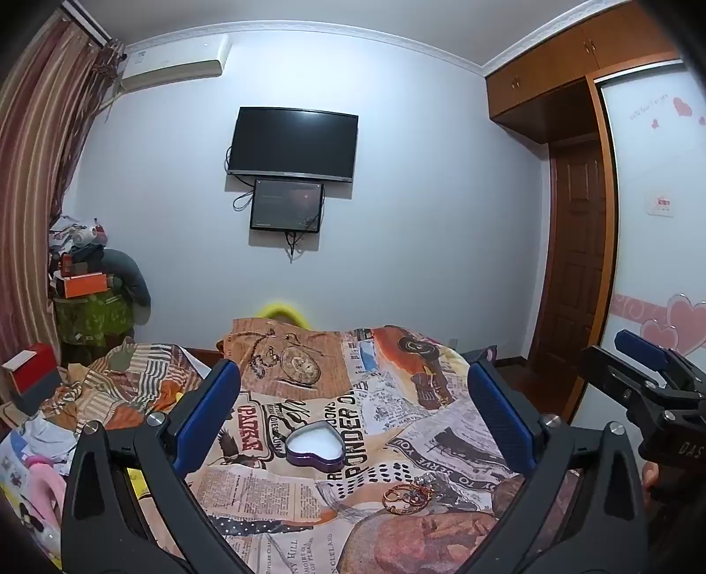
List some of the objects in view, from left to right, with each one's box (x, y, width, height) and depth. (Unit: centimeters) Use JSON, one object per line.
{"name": "black flat-screen television", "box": [228, 107, 130, 75], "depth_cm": 134.9}
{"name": "small black monitor", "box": [250, 178, 73, 55], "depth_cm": 143.0}
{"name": "yellow round object", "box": [257, 302, 54, 28], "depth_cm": 157.7}
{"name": "brown wooden door", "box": [530, 140, 76, 264], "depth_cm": 156.7}

